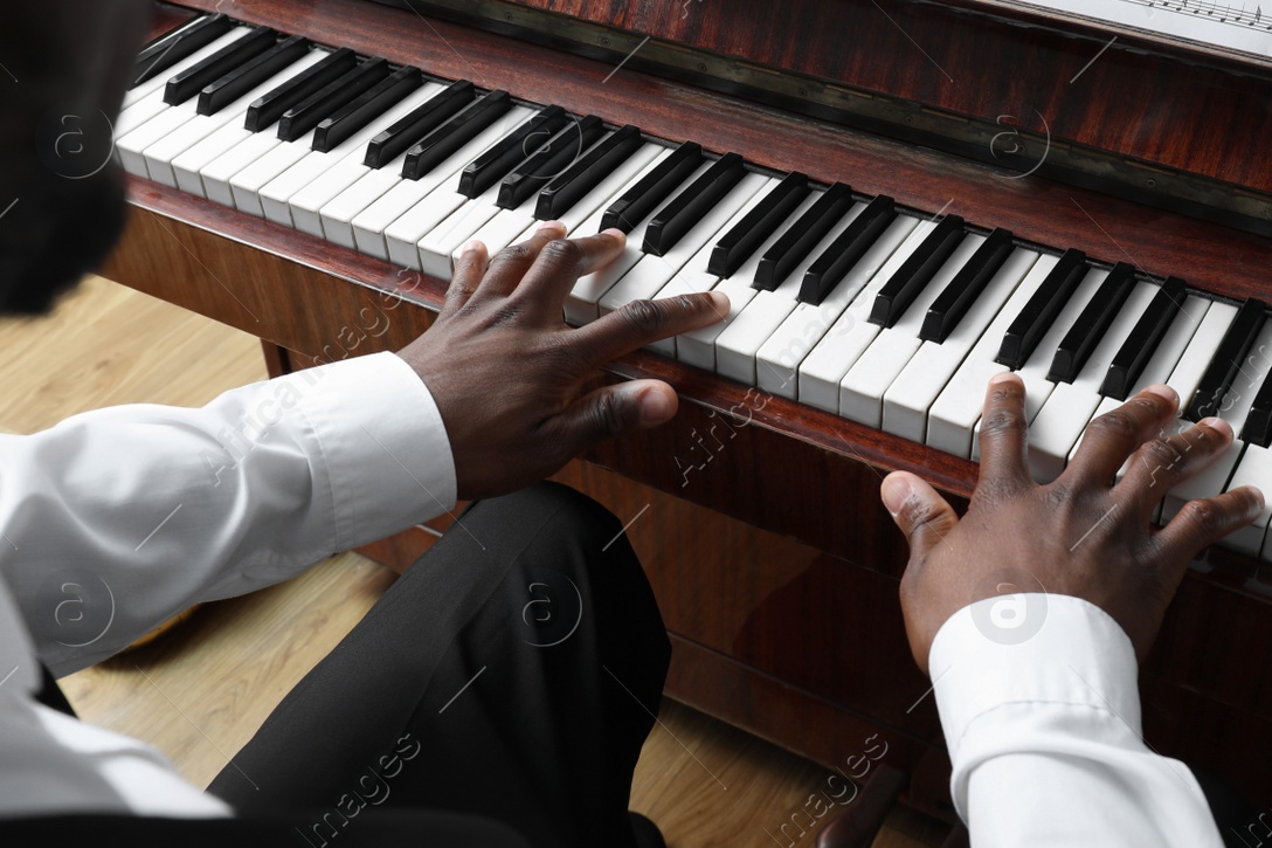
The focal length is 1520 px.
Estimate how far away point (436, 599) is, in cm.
85.4
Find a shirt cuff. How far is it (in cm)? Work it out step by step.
Location: (1031, 661)
Edge pixels: (926, 663), (1136, 660)
Size in the image = √((1136 − 926)² + (663 − 660)²) = 210 px
True size ≈ 9.8 cm
Distance from the camera = focal length × true size / size in the image = 1520 × 9.8 / 210 = 70.9 cm
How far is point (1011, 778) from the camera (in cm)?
66.7
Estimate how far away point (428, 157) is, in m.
0.993
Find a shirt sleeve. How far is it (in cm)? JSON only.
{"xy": [184, 498], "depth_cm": 72.4}
